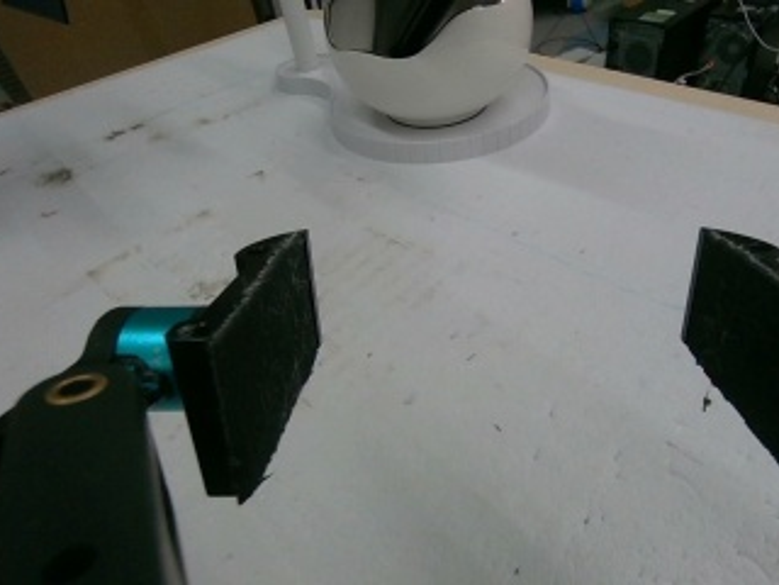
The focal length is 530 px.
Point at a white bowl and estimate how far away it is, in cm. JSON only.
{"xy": [429, 88], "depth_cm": 32.1}
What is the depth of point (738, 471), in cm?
17.9
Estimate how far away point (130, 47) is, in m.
1.601
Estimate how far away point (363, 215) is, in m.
0.311
